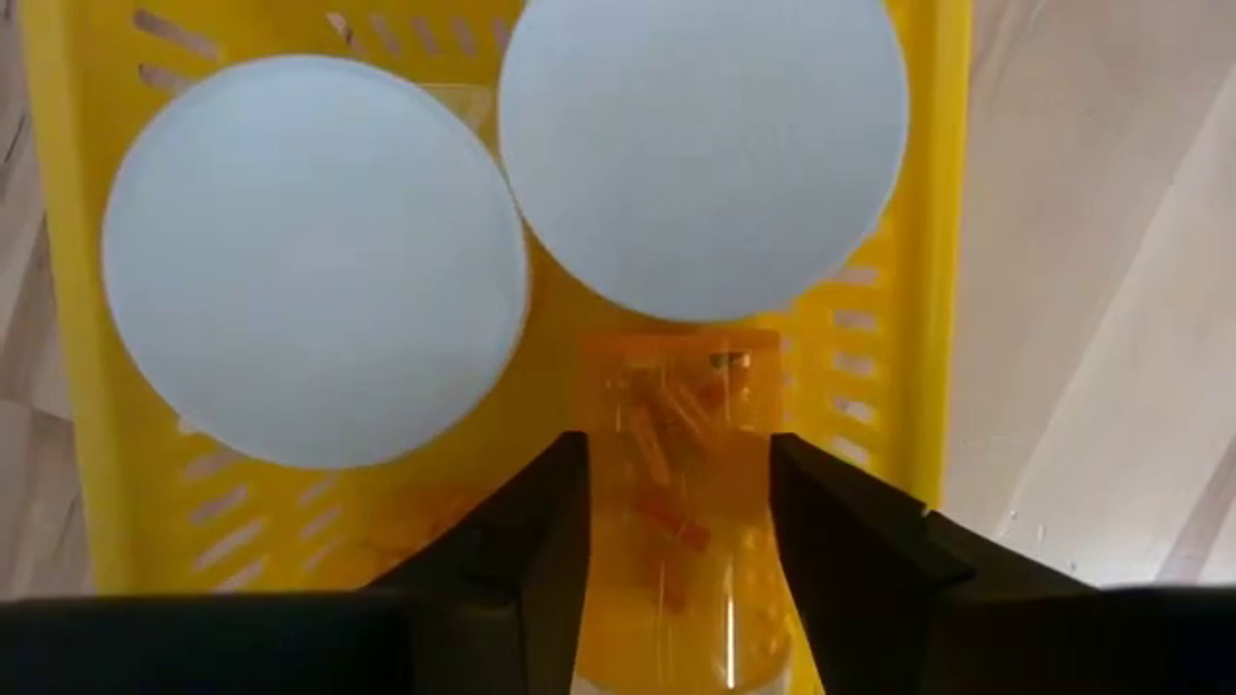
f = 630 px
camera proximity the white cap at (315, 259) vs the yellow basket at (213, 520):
the white cap
